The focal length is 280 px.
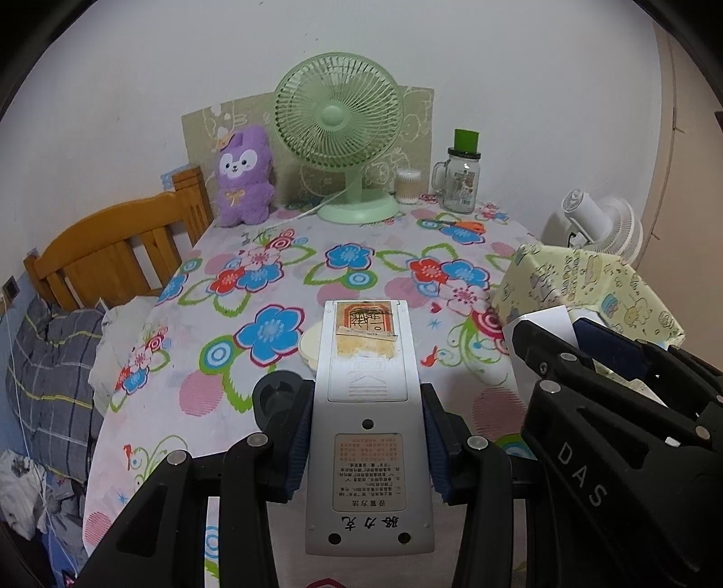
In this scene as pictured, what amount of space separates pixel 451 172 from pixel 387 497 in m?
0.584

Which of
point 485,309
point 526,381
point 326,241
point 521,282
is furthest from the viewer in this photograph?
point 326,241

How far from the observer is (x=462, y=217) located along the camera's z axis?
0.538 m

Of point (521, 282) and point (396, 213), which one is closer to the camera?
point (521, 282)

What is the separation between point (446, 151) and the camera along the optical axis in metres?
0.581

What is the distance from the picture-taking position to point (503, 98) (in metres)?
0.476

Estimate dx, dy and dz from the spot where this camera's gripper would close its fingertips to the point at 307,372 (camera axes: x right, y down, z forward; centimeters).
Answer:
(-5.5, 2.0, 13.0)

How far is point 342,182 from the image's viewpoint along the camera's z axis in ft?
2.008

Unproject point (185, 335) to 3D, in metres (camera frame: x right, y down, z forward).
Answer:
(-0.225, 0.024, 0.298)

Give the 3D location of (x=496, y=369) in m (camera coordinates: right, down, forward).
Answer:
(0.133, 0.053, 0.256)

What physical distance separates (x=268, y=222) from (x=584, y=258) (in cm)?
56.0

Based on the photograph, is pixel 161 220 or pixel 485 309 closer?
pixel 485 309

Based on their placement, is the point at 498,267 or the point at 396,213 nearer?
the point at 498,267

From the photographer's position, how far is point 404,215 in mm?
535

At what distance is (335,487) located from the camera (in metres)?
0.081

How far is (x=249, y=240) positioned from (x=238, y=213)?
0.099 m

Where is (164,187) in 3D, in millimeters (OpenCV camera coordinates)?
(-510, -327, 515)

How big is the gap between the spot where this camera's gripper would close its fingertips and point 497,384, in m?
0.173

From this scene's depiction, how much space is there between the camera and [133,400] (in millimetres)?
223

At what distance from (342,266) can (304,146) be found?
0.707 feet

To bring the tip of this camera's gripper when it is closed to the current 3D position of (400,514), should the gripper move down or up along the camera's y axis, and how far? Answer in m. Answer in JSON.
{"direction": "down", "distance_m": 0.031}

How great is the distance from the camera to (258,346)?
0.286 metres

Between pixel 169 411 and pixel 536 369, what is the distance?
1.004 feet

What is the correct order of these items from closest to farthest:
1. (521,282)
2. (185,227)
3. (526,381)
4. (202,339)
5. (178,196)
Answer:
(526,381) < (521,282) < (202,339) < (178,196) < (185,227)

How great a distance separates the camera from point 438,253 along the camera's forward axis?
16.50 inches

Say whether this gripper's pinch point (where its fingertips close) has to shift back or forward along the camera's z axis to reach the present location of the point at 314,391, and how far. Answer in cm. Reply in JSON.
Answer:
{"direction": "back", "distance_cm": 2.3}

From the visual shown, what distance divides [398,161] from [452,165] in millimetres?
152
